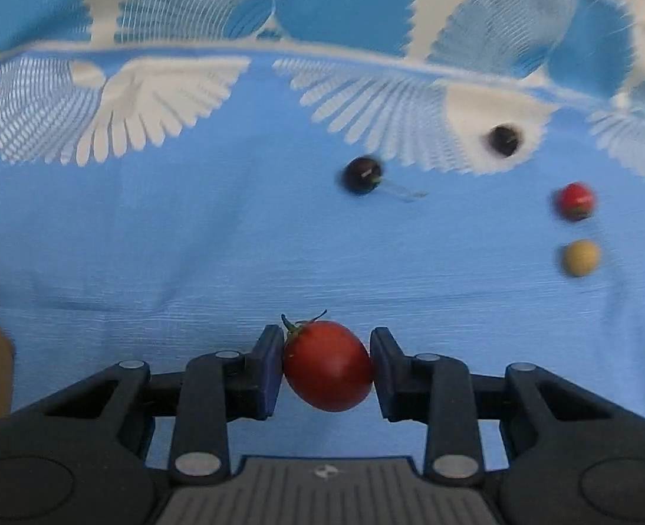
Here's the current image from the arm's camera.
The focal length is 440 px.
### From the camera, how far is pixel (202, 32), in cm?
34.5

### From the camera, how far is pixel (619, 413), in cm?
6.8

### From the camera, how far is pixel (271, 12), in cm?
34.3

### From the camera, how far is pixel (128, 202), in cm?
26.9

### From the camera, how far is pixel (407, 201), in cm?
30.2

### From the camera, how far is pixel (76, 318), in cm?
22.5

